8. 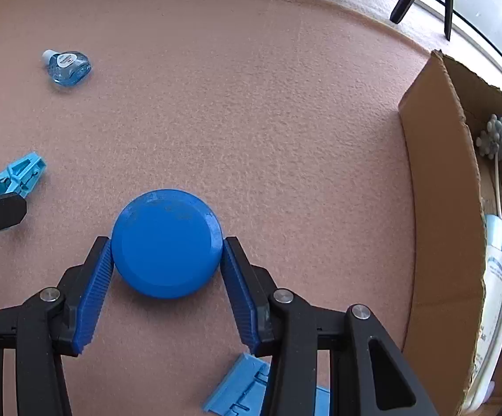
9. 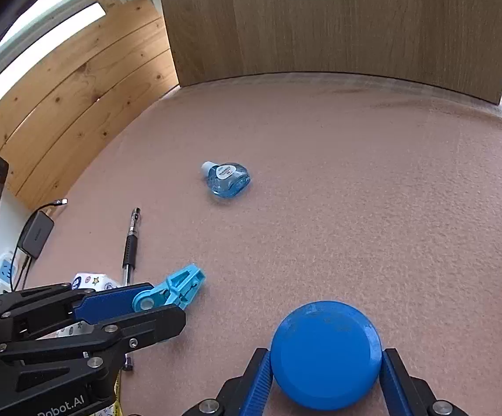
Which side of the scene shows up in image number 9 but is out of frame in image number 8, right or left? left
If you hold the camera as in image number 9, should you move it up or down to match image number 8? down
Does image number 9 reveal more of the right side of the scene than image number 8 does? no
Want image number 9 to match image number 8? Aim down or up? down
